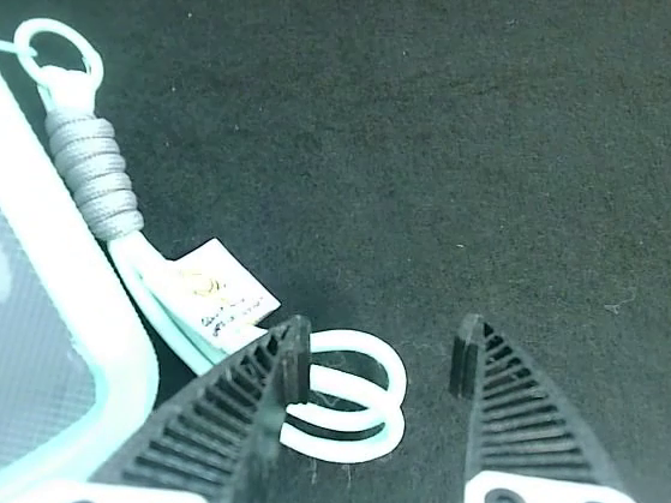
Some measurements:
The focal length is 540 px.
camera depth of the surface at x=81, y=269:
0.12 meters
depth at the surface at x=294, y=365:
0.12 meters
point-to-point distance the surface at x=591, y=442–the surface at x=81, y=269:
0.11 meters
nearer the camera, the surface at x=217, y=118 or the surface at x=499, y=487:
the surface at x=499, y=487
distance between the surface at x=22, y=235 and the surface at x=468, y=226:
0.13 meters
the surface at x=468, y=226 depth (from camera):
0.19 meters
the surface at x=591, y=442 depth value:
0.09 meters
